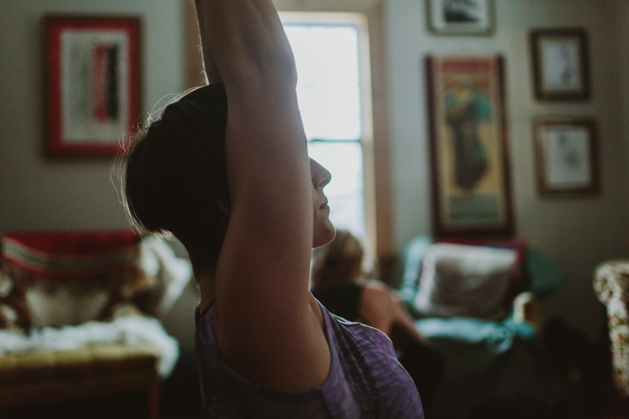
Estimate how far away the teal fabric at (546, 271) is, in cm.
273.2
